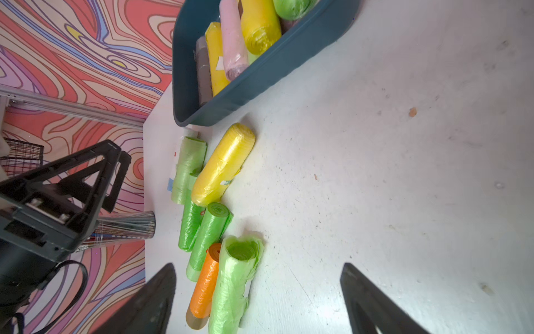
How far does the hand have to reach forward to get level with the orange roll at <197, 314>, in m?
0.126 m
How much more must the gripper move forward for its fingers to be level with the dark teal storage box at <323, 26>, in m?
0.167 m
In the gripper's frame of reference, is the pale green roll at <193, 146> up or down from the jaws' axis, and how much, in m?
0.053 m down
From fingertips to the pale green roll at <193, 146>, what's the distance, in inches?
13.4 in
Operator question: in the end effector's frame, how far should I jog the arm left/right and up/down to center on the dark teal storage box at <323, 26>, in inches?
2.6 in right, 4.8 in up
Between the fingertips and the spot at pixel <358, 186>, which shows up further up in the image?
the spot at pixel <358, 186>
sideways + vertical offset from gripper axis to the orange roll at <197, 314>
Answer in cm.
10.9 cm left, 28.3 cm down
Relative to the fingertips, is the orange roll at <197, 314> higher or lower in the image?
lower
